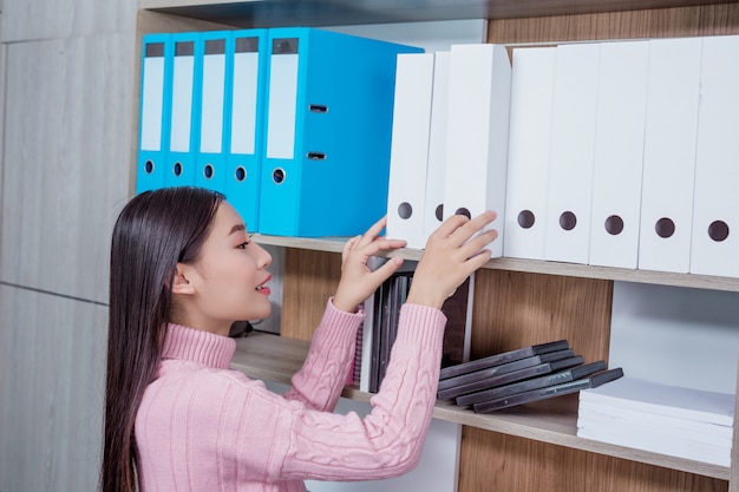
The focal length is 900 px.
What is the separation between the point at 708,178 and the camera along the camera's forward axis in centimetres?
125

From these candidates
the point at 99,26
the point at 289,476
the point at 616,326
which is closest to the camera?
the point at 289,476

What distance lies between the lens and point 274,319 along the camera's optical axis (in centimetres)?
220

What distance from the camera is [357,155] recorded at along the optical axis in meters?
1.72

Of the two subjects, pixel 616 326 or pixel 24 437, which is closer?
pixel 616 326

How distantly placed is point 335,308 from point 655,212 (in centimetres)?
63

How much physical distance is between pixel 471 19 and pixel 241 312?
2.46ft

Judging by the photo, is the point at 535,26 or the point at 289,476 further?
the point at 535,26

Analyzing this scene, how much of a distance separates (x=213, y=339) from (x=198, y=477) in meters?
0.24

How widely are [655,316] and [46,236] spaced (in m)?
1.63

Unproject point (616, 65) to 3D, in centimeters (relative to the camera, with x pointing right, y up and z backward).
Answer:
(36, 26, -131)

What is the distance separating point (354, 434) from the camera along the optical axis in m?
1.35

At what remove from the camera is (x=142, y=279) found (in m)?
1.49

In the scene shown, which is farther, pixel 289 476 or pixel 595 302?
pixel 595 302

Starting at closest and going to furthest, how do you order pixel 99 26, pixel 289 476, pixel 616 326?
pixel 289 476 → pixel 616 326 → pixel 99 26

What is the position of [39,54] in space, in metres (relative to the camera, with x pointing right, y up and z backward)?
(-0.90, 0.52, -2.45)

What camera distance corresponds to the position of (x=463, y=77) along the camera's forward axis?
1390mm

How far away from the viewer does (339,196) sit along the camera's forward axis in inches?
67.1

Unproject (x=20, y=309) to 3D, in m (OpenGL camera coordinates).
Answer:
(-0.98, -0.18, -2.54)

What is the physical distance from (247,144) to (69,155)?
34.8 inches

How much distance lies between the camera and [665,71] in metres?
1.28

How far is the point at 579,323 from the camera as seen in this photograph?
170 cm

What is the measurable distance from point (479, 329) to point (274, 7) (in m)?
0.76
